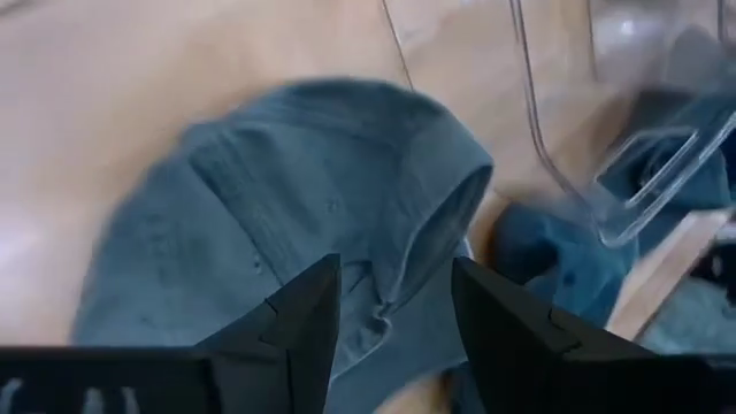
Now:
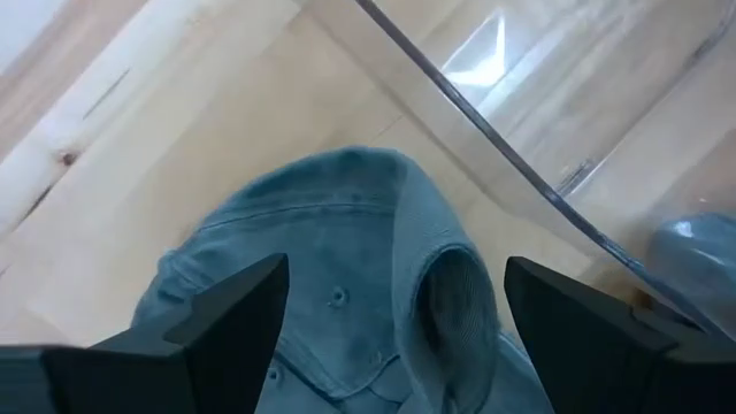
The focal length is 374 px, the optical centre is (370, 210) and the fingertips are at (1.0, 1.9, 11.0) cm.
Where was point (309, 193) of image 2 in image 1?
[333, 108]
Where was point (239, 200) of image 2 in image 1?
[286, 94]
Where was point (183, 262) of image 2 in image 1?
[220, 134]
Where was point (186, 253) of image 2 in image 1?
[226, 127]
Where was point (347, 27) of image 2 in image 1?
out of view
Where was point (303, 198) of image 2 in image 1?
[327, 111]
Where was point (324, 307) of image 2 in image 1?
[321, 207]
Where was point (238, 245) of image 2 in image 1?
[273, 134]
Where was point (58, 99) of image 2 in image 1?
out of view
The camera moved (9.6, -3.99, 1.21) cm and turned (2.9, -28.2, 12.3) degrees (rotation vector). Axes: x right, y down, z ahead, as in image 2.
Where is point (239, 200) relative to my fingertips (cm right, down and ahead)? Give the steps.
Same point in image 1: (286, 94)
Lens distortion: small
With the camera's turn undone = (286, 94) rotated by (-2.9, 28.2, -12.3) degrees = (452, 115)
Shift in x = 452 - 239 = 213 px
Pixels from centre = 452 - 370 = 82 px
Depth = (focal length * move right - pixels from centre * move ahead) / shift = (374 * 9.6 - 82 * 1.21) / 213 = (3590.4 - 99.22) / 213 = 3491.18 / 213 = 16.4 cm
Right of the camera = (x - centre x) * depth / focal length = (239 - 370) * 16.4 / 374 = -5.7 cm
Down from the camera = (y - centre y) * depth / focal length = (200 - 210) * 16.4 / 374 = -0.4 cm
Offset = (right, down, depth) - fingertips = (-5.7, -0.4, 16.4) - (1.0, 1.9, 11.0) = (-6.7, -2.3, 5.4) cm
Between the fingers? no
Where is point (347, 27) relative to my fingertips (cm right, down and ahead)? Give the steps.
Same point in image 1: out of view, so can't triangulate
Depth ≈ 16.0 cm
Right of the camera = (x - centre x) * depth / focal length = (347 - 370) * 16.0 / 374 = -1.0 cm
Down from the camera = (y - centre y) * depth / focal length = (27 - 210) * 16.0 / 374 = -7.8 cm
Offset = (right, down, depth) - fingertips = (-1.0, -7.8, 16.0) - (1.0, 1.9, 11.0) = (-2.0, -9.7, 5.0) cm
Between the fingers? no
